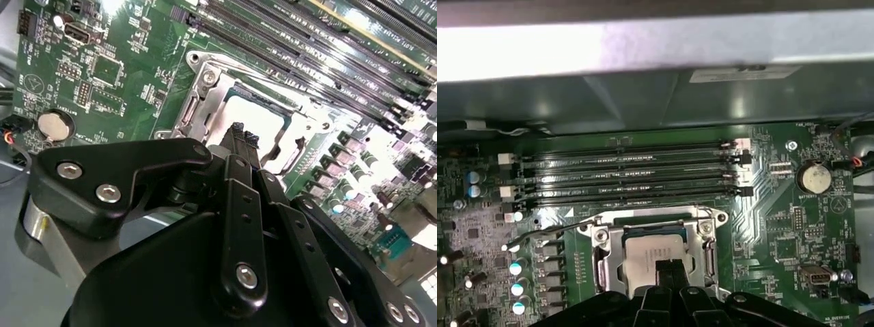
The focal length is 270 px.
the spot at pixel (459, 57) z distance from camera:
3.4 cm.
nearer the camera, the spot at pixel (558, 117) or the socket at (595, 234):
The spot at pixel (558, 117).
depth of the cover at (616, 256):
17.7 cm.
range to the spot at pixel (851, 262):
19.0 cm.
